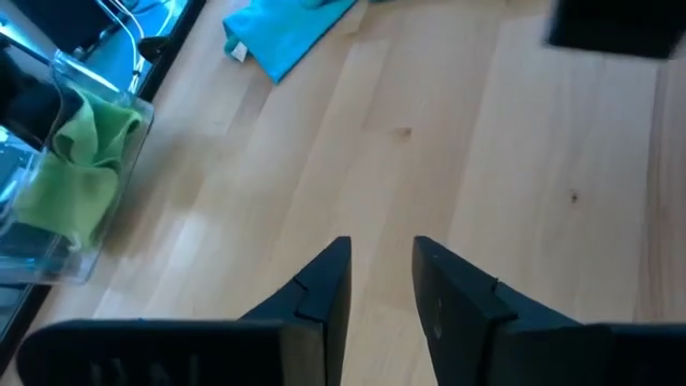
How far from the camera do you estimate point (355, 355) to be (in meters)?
0.221

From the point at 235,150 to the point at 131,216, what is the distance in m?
0.183

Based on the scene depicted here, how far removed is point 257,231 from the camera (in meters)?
0.312

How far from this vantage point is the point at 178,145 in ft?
1.496

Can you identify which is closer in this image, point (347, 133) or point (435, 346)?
point (435, 346)

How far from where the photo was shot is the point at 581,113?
0.684 feet

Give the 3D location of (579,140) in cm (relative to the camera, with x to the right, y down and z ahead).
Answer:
(13.8, -3.3, 20.3)

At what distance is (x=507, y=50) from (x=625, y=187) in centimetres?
12.8

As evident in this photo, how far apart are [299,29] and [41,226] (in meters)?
0.367

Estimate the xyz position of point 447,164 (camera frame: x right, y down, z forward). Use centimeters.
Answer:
(7.1, -2.2, 24.1)

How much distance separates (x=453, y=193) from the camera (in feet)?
0.755

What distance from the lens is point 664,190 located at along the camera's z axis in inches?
6.81

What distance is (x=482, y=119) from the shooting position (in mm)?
241

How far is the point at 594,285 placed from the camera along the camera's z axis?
6.77 inches

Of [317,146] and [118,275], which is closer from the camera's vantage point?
[317,146]

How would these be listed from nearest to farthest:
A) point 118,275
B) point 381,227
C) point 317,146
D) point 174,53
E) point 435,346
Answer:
1. point 435,346
2. point 381,227
3. point 317,146
4. point 118,275
5. point 174,53

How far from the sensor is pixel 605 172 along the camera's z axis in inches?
7.47

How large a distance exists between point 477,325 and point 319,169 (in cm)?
24.9

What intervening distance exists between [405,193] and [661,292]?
5.71 inches

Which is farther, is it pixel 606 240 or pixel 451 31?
pixel 451 31

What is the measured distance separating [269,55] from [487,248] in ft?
1.078

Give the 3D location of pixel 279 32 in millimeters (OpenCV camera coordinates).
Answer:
(-79, -194, 408)

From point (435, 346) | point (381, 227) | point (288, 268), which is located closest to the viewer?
point (435, 346)
